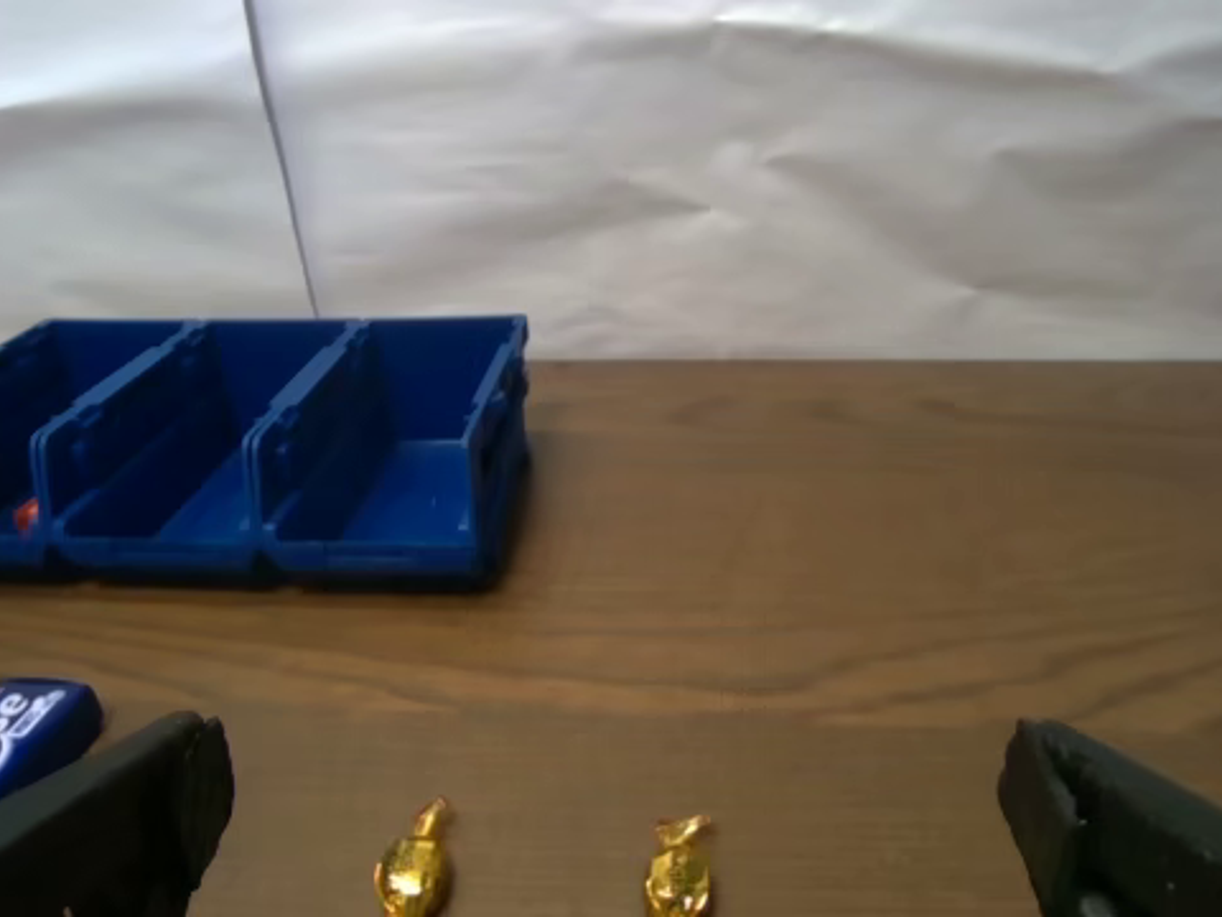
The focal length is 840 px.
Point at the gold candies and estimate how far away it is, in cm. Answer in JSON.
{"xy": [413, 862], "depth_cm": 26.2}
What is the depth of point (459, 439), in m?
0.512
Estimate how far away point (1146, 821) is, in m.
0.073
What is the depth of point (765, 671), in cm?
34.4
